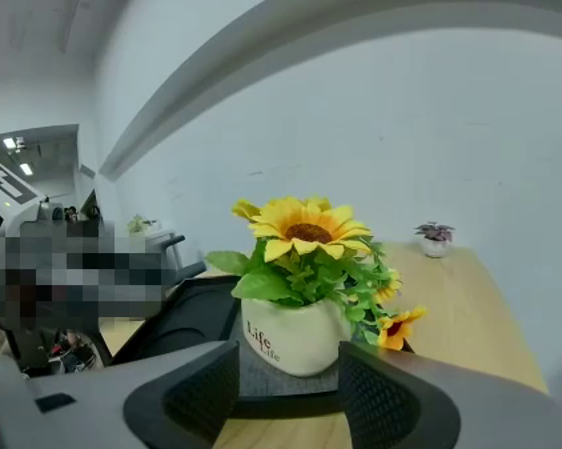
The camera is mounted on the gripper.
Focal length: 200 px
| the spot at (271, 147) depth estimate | 70.2 cm |
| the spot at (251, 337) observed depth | 18.9 cm |
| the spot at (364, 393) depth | 7.3 cm |
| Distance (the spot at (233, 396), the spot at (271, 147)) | 71.9 cm |
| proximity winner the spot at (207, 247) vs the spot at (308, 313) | the spot at (308, 313) |
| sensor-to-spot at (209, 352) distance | 8.9 cm |
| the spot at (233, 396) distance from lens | 8.7 cm |
